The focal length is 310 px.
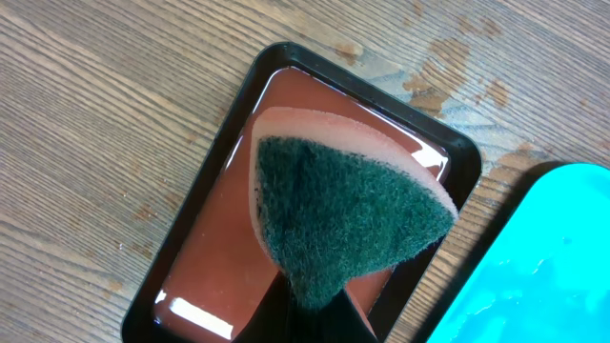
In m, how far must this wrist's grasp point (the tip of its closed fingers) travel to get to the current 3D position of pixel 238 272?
0.19

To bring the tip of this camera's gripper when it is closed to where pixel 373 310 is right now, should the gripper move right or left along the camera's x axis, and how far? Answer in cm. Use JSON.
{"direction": "right", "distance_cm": 6.0}

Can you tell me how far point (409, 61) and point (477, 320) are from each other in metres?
0.24

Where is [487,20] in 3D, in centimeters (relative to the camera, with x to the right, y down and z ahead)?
(15.5, -13.0, 26.2)

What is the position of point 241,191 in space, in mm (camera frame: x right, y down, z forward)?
(-56, 17, 266)

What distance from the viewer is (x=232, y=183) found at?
26.5 centimetres

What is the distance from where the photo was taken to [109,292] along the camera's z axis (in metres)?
0.28

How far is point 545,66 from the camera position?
0.26 metres

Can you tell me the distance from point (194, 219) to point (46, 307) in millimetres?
162

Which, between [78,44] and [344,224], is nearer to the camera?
[344,224]

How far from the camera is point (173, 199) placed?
270 mm

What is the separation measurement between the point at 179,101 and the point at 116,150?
7.0 cm

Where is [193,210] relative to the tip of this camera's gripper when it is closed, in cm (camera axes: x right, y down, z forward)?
(-9.1, -0.3, 15.6)

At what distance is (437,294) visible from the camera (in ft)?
0.91

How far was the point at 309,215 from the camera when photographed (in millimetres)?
70

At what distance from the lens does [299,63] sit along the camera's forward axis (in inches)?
9.82

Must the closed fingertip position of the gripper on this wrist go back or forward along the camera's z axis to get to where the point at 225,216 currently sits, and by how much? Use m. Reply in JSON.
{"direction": "forward", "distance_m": 0.172}

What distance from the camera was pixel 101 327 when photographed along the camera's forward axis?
27.7 centimetres

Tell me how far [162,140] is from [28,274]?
17.2 centimetres

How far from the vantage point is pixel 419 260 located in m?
0.25

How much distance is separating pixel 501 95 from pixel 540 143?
5.5cm

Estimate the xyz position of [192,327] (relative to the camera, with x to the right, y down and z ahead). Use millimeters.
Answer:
(-102, 138, 274)

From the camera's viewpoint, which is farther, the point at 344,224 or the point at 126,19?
the point at 126,19

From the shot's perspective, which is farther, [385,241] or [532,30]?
[532,30]

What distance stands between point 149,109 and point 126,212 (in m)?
0.09
